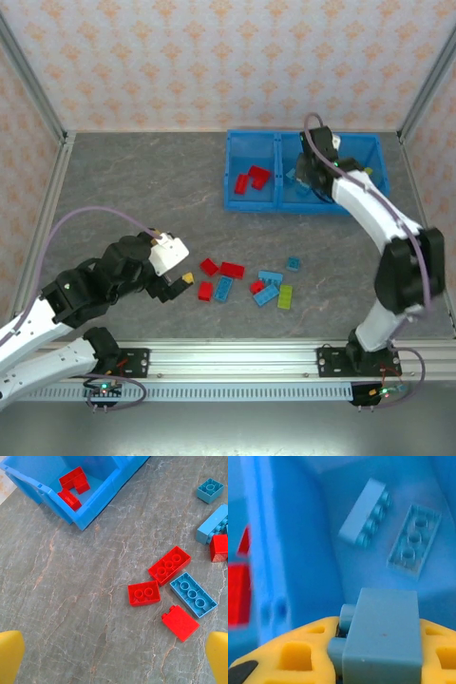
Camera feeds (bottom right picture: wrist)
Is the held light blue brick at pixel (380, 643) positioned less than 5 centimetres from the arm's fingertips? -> Yes
